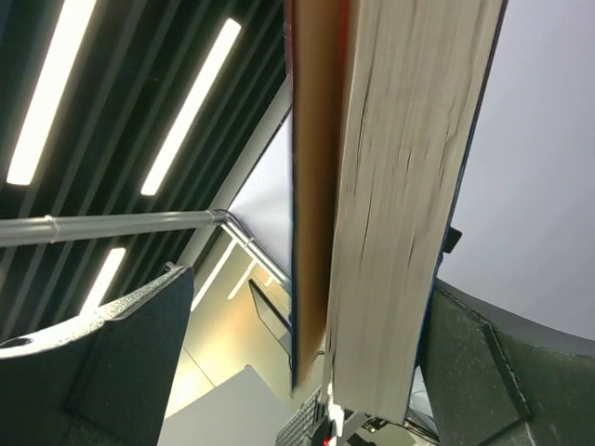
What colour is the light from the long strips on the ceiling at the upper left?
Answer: The light strips glow white.
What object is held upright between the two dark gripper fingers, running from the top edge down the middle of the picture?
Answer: A thick book
Is pixel column 191, row 381 at less than 2 m from the camera?
Answer: No
If I'm looking through this camera, how far away is the page block seen at column 399, row 186?
Answer: 0.10 m
Estimate the real-world distance between the page block seen at column 399, row 186 and pixel column 164, row 101.
Answer: 2.54 m
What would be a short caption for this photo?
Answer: Gripper holding a thick book indoors
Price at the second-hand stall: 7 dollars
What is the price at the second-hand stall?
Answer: The price at the second-hand stall is 7 dollars.
